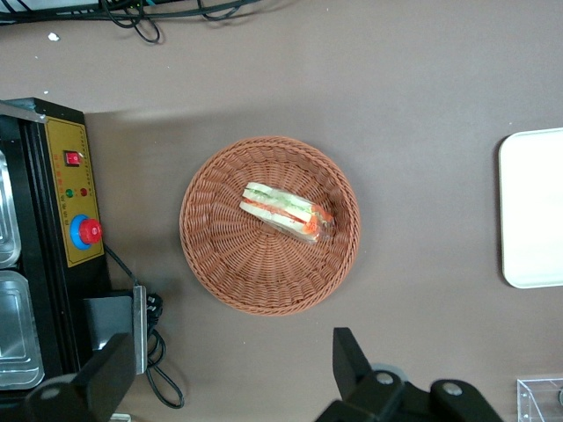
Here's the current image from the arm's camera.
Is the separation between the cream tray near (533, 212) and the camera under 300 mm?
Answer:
No
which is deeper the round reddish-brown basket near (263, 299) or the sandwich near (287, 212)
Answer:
The round reddish-brown basket
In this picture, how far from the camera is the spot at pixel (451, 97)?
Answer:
About 566 mm
